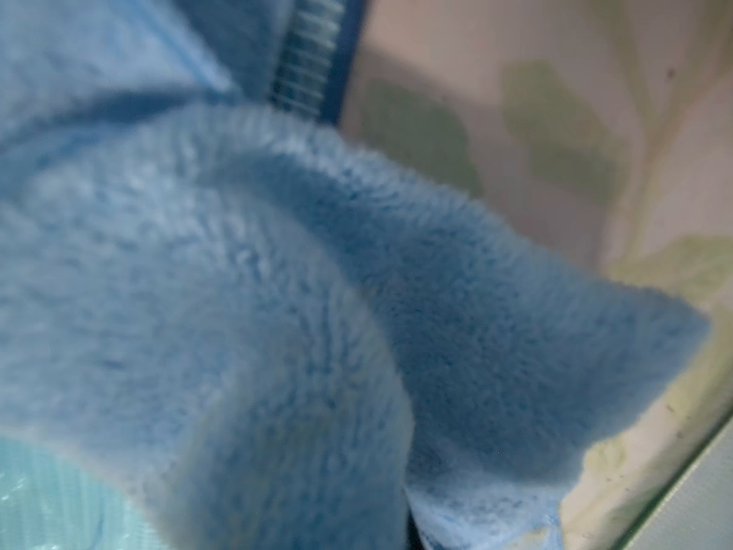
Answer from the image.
(1) What's the z-distance of point (590,261) from the camera?
a) 19.4 centimeters b) 9.6 centimeters
Solution: b
(2) Which sits in front relative to the camera, point (701,254) or point (425,20)?
a) point (425,20) b) point (701,254)
Solution: a
(3) Checking: how far is point (596,225) from my camera right now?
a) 9.2 centimeters b) 19.8 centimeters
Solution: a
(4) Which one is less deep in the scene, point (437,522) or point (346,108)?
a) point (346,108) b) point (437,522)
Solution: a
(5) Less than 20 centimeters from the camera: is that where point (686,186) is?
a) Yes b) No
Solution: a
